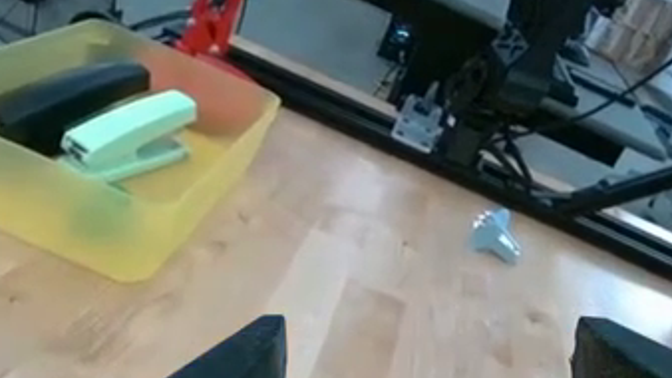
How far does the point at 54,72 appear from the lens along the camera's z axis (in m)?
0.523

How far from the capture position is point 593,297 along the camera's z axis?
63.4 centimetres

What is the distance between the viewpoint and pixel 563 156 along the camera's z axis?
39.81 inches

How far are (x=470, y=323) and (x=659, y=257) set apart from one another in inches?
14.40

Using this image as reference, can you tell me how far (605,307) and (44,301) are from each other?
0.505m

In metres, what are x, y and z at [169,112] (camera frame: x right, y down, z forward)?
(-0.134, -0.061, 0.533)

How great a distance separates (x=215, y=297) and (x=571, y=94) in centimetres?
76.4

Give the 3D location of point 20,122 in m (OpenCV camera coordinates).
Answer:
(-0.221, -0.046, 0.464)

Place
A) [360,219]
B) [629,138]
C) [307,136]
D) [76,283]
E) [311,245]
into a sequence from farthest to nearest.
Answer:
[629,138], [307,136], [360,219], [311,245], [76,283]

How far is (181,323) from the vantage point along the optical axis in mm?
399

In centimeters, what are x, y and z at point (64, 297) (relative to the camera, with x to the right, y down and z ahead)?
(-16.0, 6.4, 38.3)

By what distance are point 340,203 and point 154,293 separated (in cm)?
23.9

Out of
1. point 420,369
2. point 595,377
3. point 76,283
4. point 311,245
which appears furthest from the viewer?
point 311,245

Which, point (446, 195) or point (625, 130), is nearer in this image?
point (446, 195)

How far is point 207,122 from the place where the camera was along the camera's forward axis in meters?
0.626

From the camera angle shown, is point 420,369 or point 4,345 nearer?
point 4,345

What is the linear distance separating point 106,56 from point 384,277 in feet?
1.074

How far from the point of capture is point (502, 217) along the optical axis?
652 mm

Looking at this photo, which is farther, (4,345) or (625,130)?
(625,130)

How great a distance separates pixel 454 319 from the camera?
50.9 centimetres

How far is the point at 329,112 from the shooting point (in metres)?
0.778

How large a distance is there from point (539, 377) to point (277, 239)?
0.232m

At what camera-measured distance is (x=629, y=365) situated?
8.2cm
